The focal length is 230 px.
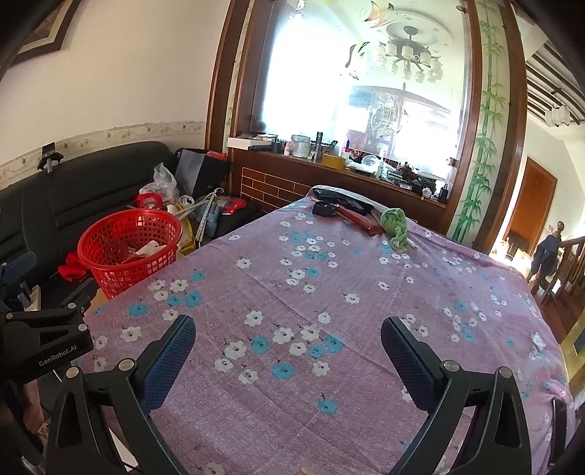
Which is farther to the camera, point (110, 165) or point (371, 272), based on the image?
point (110, 165)

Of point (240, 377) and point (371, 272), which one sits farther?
point (371, 272)

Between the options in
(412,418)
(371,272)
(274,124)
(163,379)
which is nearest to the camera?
(163,379)

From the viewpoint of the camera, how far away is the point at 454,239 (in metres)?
0.912

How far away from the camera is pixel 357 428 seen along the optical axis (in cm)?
15.9

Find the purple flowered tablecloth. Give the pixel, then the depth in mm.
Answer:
[329,292], 338 mm

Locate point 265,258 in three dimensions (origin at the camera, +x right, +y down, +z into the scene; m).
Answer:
(-0.040, 0.010, 0.388)

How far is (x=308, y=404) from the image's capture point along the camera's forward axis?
18.2 cm

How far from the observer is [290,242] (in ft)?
1.488

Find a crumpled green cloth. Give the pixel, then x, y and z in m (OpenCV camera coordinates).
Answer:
(395, 226), at (0.284, -0.069, 0.551)

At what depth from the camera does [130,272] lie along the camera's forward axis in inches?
10.37

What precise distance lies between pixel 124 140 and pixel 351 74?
1366 mm

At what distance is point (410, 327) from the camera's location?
0.286 meters

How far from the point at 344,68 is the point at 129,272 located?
1256mm

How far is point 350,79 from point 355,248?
0.973 m

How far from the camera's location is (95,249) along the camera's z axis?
1.037ft

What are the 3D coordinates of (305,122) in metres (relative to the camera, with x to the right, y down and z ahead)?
(0.096, -0.728, 1.104)

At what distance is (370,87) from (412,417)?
4.020ft

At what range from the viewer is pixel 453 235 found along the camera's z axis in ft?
2.983
